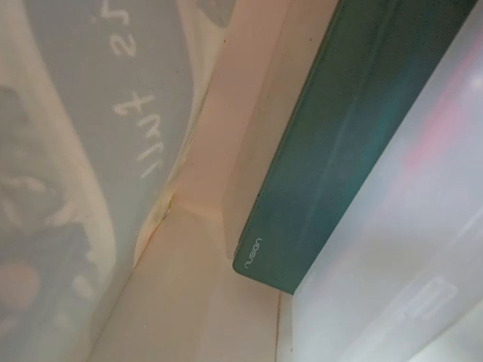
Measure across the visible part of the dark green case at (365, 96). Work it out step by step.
True size: about 4.8 cm
Edges: (313, 64), (402, 118)
Size in the image = sqrt((402 - 313)^2 + (118 - 64)^2) = 104 px
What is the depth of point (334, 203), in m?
0.18
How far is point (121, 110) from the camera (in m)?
0.12
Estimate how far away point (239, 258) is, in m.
0.20
